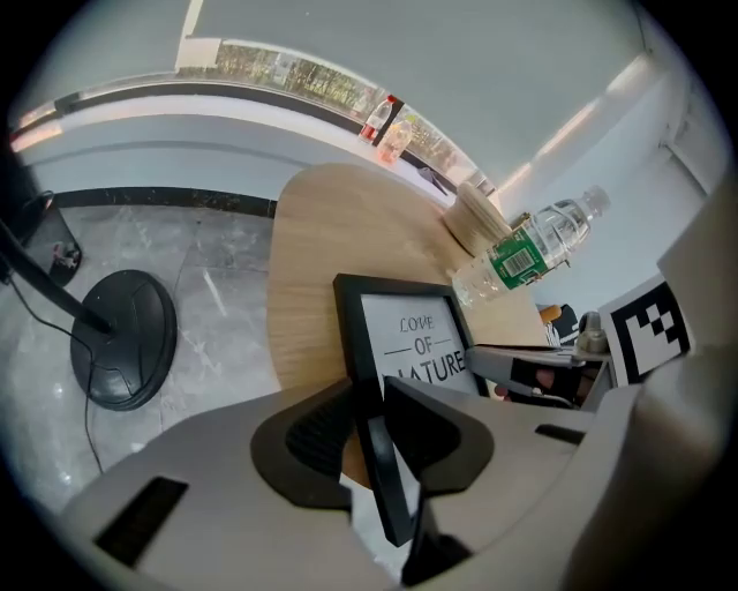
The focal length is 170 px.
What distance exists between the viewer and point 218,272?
49.9cm

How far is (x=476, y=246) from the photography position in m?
0.36

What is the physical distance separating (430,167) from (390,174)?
52.9 cm

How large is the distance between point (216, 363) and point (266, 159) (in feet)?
2.24

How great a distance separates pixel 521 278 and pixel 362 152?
0.70 meters

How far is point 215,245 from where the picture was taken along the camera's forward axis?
52.5 cm

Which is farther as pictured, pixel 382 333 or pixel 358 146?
pixel 358 146

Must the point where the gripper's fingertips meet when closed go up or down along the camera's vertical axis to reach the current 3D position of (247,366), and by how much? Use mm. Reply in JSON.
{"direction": "down", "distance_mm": 167}

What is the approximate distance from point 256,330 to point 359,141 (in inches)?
34.61

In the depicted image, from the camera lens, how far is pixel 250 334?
1.597 feet

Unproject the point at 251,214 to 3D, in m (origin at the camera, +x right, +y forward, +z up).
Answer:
(-0.529, 0.658, 0.357)

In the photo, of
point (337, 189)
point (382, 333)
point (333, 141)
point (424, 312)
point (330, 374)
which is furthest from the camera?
point (333, 141)

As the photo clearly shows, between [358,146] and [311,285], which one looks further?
[358,146]

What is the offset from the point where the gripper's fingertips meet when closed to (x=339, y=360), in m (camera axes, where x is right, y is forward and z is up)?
(-0.030, 0.012, 0.004)

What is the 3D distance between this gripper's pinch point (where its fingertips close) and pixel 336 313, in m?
0.06

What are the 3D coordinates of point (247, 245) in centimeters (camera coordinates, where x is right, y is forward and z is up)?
(-48.8, 60.0, 19.2)

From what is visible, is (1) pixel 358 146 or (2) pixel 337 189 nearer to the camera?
(2) pixel 337 189

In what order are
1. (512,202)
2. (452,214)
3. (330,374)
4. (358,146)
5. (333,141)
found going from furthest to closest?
1. (512,202)
2. (358,146)
3. (333,141)
4. (452,214)
5. (330,374)

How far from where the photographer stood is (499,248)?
0.630 feet

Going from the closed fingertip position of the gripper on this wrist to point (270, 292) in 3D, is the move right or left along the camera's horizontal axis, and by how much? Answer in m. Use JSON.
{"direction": "left", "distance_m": 0.082}

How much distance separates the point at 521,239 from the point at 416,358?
0.19 meters

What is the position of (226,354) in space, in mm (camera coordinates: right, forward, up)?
(-427, 419, -184)

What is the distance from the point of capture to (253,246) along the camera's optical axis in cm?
61.2

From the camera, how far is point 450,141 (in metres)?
0.72

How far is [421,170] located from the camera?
2.920ft

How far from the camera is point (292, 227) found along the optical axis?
0.512 ft

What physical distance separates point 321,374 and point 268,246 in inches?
27.87
